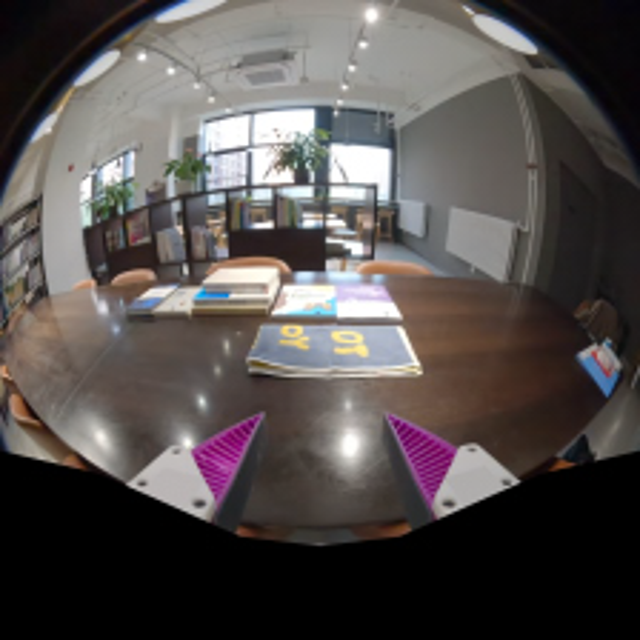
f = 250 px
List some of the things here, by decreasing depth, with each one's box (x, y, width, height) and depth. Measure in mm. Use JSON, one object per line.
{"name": "white radiator", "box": [397, 200, 29, 37], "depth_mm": 4644}
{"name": "white radiator", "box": [446, 209, 71, 74], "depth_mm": 2382}
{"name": "black bookshelf", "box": [83, 183, 294, 100], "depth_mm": 1763}
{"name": "green potted plant", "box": [163, 149, 48, 45], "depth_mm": 1635}
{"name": "wooden chair", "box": [357, 260, 74, 14], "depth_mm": 1133}
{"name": "wooden chair", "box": [111, 269, 46, 17], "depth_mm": 1116}
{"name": "colorful book", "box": [126, 286, 54, 28], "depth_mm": 785}
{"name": "colorful book", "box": [271, 286, 66, 34], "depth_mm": 777}
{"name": "purple white book", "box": [337, 286, 66, 34], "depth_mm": 774}
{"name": "stack of books", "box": [191, 269, 89, 45], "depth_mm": 744}
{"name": "colorful book", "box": [246, 323, 177, 54], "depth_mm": 548}

